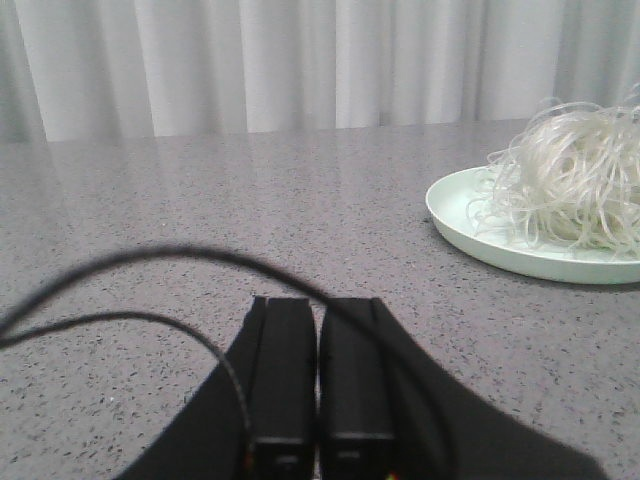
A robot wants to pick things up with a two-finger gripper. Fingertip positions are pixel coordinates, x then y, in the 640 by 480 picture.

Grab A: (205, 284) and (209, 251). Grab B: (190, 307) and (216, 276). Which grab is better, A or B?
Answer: A

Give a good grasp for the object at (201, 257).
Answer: [[156, 286], [243, 253]]

